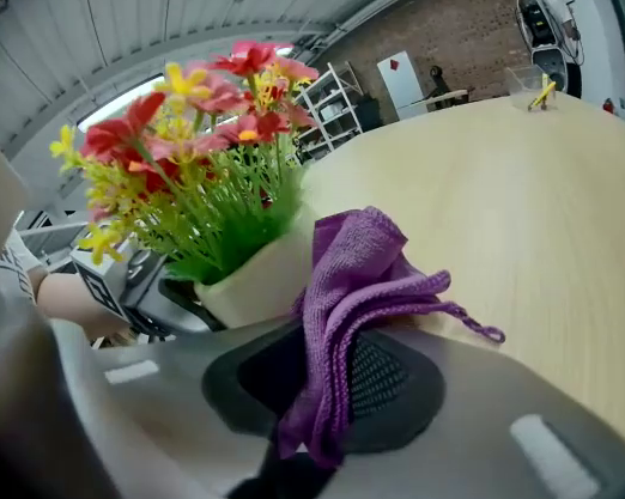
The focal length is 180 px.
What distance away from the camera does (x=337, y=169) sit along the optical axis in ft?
1.789

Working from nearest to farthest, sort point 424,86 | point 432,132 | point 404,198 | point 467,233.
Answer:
point 467,233 < point 404,198 < point 432,132 < point 424,86

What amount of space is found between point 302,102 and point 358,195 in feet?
16.286

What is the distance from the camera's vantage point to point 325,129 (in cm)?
390.5

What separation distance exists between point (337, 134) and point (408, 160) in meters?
4.723

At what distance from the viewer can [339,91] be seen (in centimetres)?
280.6

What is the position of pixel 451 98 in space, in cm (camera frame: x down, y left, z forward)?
(-218.3, -204.4, 166.3)

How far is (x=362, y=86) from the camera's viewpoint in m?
2.903

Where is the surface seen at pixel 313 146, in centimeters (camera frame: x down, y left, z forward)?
(-279.9, 1.8, 445.4)

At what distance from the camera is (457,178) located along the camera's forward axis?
200mm

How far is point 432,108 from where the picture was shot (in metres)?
2.006

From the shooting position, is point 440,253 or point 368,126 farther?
point 368,126

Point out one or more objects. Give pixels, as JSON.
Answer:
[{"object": "purple cloth", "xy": [351, 284]}]

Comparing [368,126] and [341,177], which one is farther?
[368,126]

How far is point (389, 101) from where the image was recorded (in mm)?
2770

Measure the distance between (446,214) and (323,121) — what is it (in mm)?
4653

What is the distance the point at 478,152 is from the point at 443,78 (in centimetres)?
372.5

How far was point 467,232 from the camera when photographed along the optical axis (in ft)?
0.456
